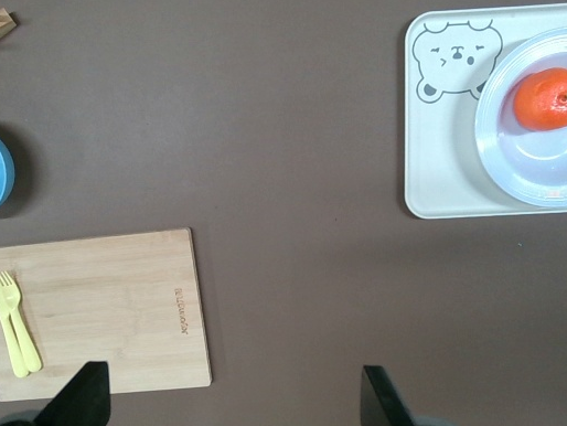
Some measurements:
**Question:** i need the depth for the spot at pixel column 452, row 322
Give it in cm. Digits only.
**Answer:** 62.3

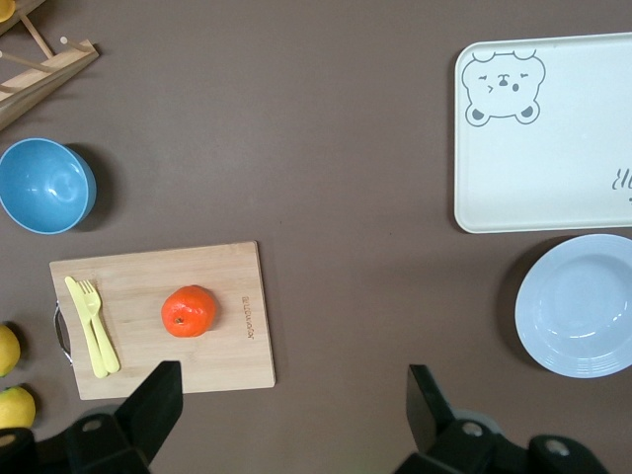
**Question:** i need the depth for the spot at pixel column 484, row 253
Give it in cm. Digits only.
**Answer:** 57.9

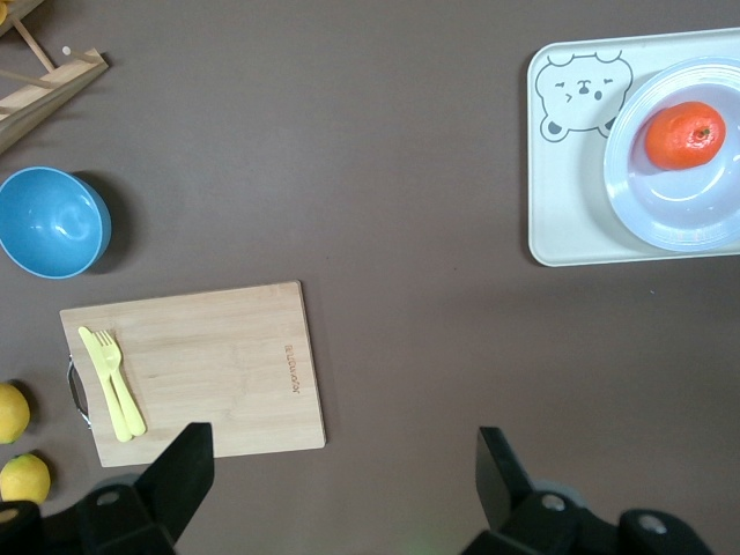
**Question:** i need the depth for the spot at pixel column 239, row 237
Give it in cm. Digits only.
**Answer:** 58.4

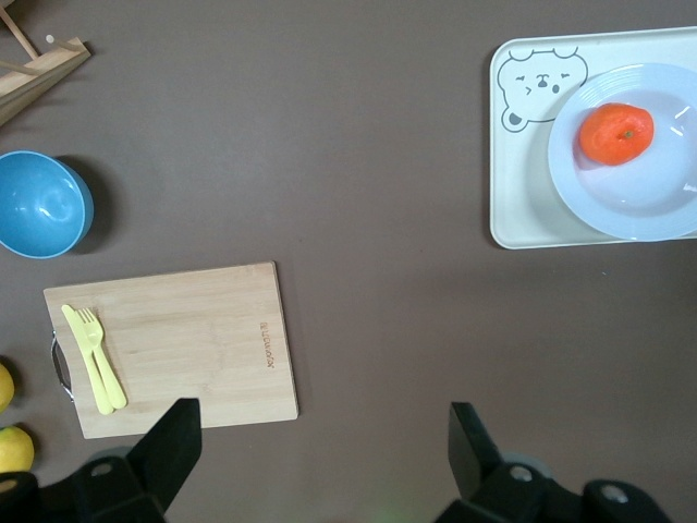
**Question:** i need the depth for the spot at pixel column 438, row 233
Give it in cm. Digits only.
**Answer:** 58.0

